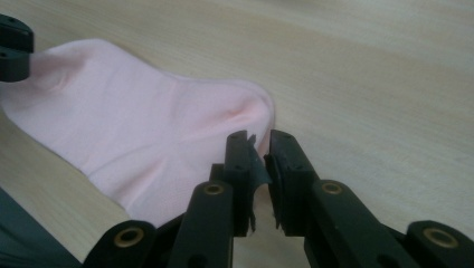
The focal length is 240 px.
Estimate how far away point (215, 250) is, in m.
0.048
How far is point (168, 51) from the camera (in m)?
0.177
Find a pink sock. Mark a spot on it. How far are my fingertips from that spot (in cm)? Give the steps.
Where the fingertips would meet: pixel (255, 148), depth ≈ 11.2 cm
Pink sock: pixel (136, 122), depth ≈ 15.9 cm
Forward = object depth − fingertip depth = 15.9 − 11.2 = 4.7 cm
Right of the fingertips ≈ -7.4 cm
Down from the fingertips ≈ -1.4 cm
Straight-line distance = √(forward² + right² + down²) = √(4.7² + (-7.4)² + (-1.4)²) = 8.9 cm
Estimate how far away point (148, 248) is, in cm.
5.3
